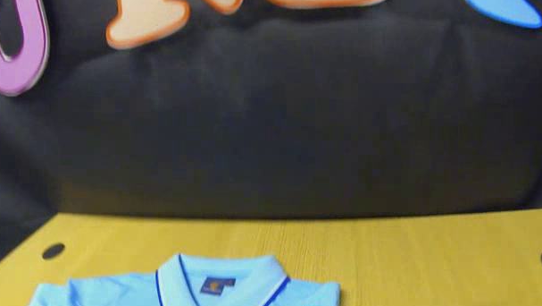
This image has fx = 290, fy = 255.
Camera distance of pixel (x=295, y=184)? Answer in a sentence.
The distance between the camera and pixel (x=295, y=184) comes out to 40.2 cm.
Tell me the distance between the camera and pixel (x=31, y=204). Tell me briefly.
Pixel (x=31, y=204) sits 45.7 cm from the camera.
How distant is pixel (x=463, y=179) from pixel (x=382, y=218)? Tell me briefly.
Going straight from pixel (x=382, y=218) to pixel (x=463, y=179) covers 15.0 cm.
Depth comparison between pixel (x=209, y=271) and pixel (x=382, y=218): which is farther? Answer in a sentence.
Of pixel (x=209, y=271) and pixel (x=382, y=218), the more distant from the viewpoint is pixel (x=382, y=218).
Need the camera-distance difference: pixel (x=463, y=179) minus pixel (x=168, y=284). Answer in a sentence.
The offset in depth of pixel (x=463, y=179) relative to pixel (x=168, y=284) is 5.9 cm.
